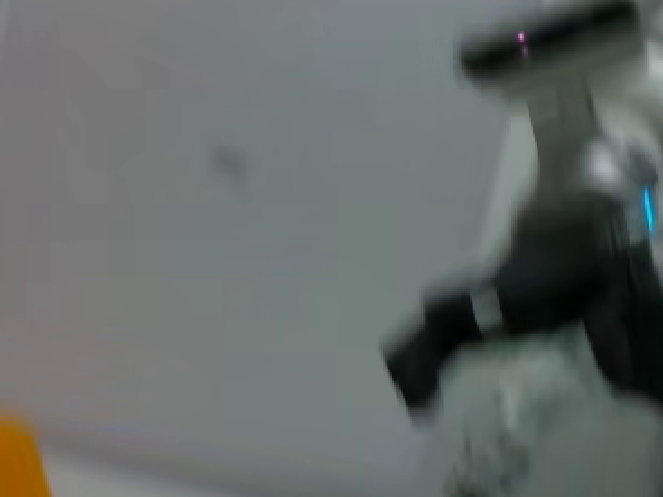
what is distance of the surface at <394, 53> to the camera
About 0.831 meters.
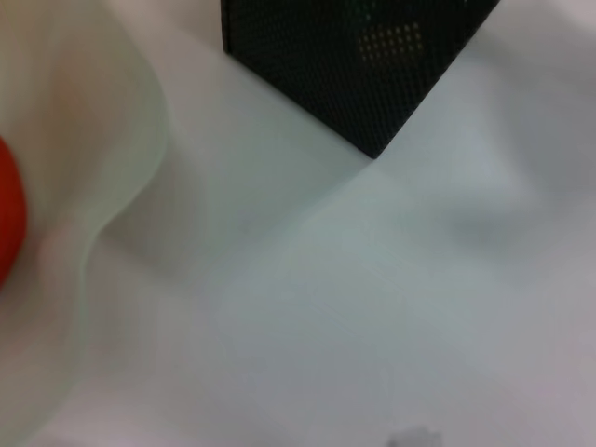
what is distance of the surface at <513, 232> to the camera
About 0.210 meters.
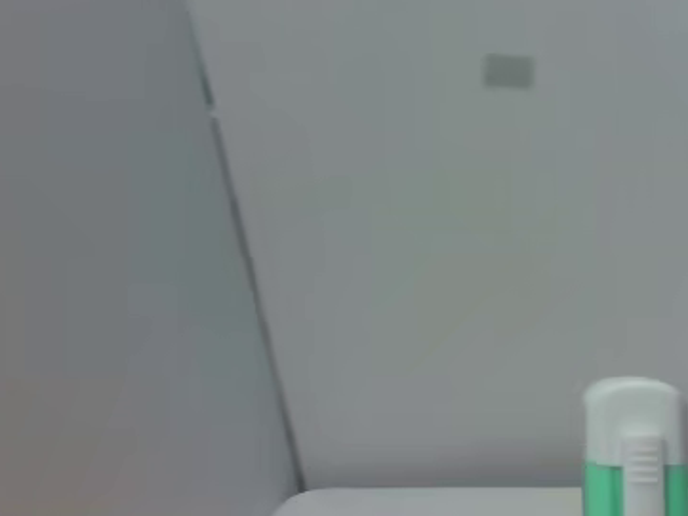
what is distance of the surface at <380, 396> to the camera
About 0.779 meters.
